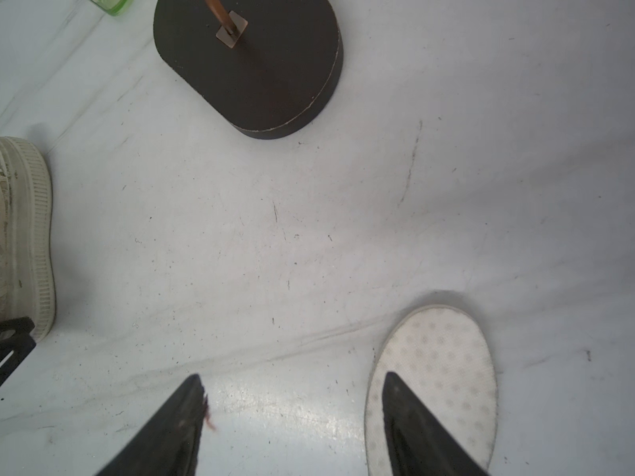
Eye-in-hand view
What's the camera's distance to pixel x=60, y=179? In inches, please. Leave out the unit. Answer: 12.5
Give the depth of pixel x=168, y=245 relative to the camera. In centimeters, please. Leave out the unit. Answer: 25.9
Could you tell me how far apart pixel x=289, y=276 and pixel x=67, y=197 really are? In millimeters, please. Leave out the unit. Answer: 321
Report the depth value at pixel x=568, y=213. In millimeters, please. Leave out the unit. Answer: 180
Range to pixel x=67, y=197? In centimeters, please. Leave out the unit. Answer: 31.1
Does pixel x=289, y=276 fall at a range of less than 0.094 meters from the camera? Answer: No.
